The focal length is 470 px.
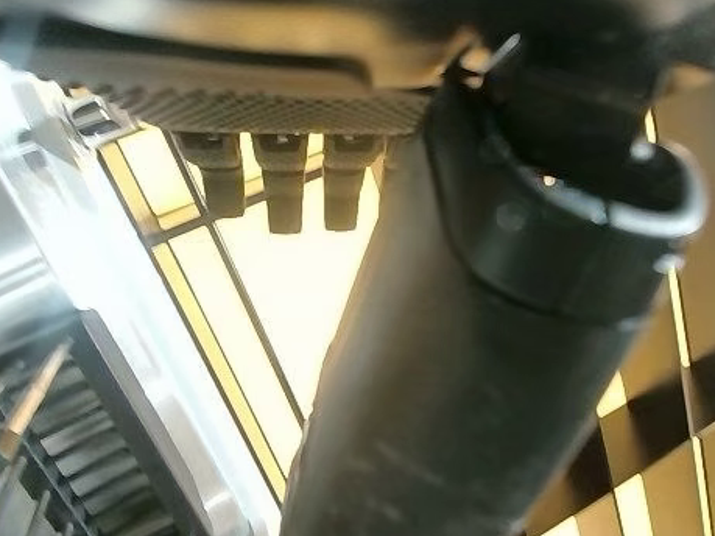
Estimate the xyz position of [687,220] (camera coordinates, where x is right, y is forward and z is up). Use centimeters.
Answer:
(3.3, 4.9, 0.5)

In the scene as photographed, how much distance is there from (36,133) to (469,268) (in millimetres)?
345

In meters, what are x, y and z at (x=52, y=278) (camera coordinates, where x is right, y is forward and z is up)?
(-0.206, 0.315, -0.007)

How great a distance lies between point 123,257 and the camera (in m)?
0.344

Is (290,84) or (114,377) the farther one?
(114,377)

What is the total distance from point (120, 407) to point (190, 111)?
1.019 ft

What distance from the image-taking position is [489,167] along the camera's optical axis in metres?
0.050

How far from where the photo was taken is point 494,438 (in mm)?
62

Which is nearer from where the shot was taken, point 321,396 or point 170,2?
point 170,2

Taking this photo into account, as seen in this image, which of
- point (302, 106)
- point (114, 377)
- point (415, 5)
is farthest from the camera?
point (114, 377)

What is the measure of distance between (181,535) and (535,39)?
1.378 feet

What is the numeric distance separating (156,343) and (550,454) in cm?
34.7

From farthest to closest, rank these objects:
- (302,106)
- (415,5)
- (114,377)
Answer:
1. (114,377)
2. (302,106)
3. (415,5)

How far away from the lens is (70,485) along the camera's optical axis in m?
0.327

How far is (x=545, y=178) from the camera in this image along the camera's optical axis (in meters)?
0.050

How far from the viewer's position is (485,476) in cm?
6.5

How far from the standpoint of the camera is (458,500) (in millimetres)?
67

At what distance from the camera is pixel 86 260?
0.327 metres

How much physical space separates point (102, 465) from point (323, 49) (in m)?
0.369

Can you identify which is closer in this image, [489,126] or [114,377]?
[489,126]

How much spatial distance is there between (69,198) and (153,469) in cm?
20.3

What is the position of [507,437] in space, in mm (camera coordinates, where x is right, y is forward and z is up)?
(19, 62, -22)

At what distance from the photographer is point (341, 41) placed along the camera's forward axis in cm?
5.2
